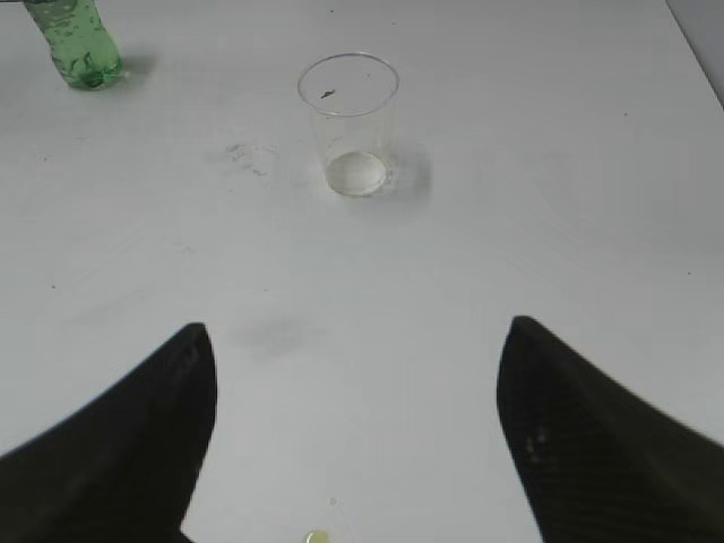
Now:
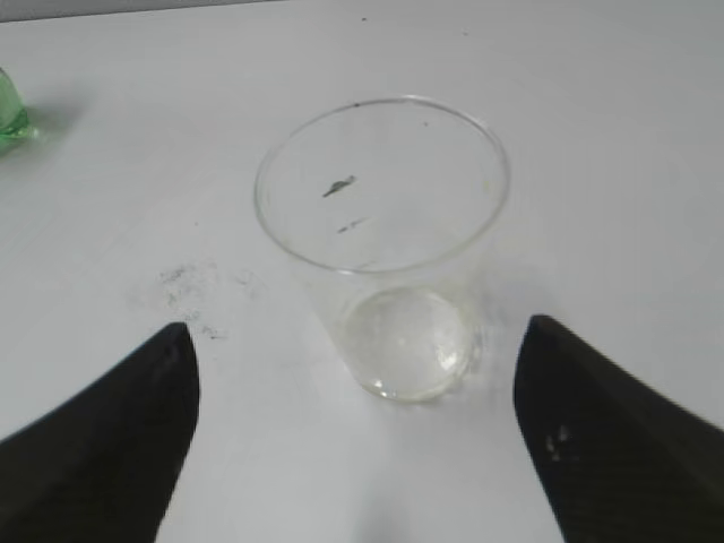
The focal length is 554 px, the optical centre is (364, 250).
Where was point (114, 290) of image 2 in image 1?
[201, 155]
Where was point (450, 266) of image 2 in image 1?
[373, 117]
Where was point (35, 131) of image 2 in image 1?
[126, 73]
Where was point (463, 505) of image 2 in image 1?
[379, 229]
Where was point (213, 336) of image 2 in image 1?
[259, 174]
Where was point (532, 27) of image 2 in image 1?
[433, 19]
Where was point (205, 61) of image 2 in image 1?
[230, 32]
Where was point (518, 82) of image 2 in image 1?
[422, 51]
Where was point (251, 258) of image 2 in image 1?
[274, 140]
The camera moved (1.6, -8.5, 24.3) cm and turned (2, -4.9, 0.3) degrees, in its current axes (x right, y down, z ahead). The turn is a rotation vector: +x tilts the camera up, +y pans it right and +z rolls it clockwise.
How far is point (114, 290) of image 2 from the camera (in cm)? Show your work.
Match in image 1: (201, 155)
Lens distortion: small
With the camera's turn undone = (201, 155) rotated by (-2, 4.9, -0.3) degrees = (252, 177)
Disparity in x = 252 − 114 = 138 px
Pixels from centre = 252 − 364 = -112 px
Depth = (focal length × move right − pixels from centre × move ahead) ÷ disparity = (554 × 1.6 − (-112) × 24.3) ÷ 138 = (886.4 − (-2721.6)) ÷ 138 = 3608 ÷ 138 = 26.1 cm
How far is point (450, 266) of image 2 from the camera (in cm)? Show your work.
Match in image 1: (373, 117)
Lens distortion: small
With the camera's turn undone = (373, 117) rotated by (-2, 4.9, -0.3) degrees = (420, 137)
Disparity in y = 137 − 266 = -129 px
Pixels from centre = 137 − 250 = -113 px
Depth = (focal length × move down − pixels from centre × move ahead) ÷ disparity = (554 × (-8.5) − (-113) × 24.3) ÷ (-129) = (-4709 − (-2745.9)) ÷ (-129) = -1963.1 ÷ (-129) = 15.2 cm
